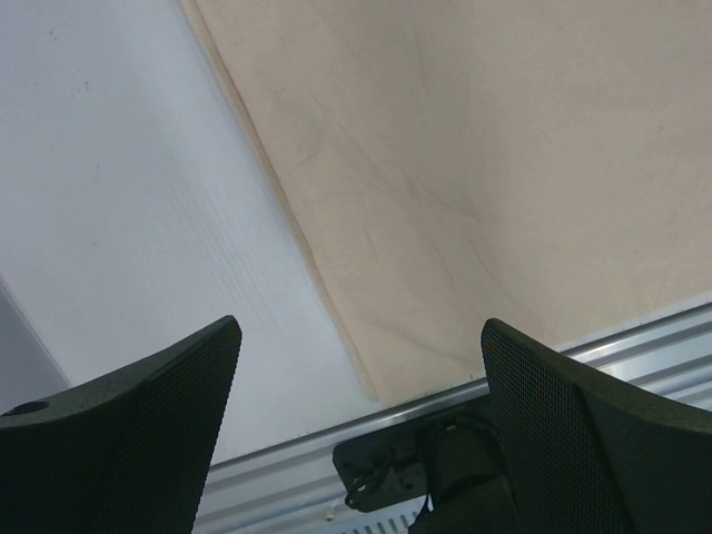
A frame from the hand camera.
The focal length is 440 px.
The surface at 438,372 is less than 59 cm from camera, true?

Yep

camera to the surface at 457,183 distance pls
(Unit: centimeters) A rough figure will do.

29 cm

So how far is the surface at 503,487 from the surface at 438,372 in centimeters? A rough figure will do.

11 cm

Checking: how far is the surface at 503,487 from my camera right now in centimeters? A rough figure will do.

24 cm

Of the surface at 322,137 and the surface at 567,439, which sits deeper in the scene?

The surface at 322,137

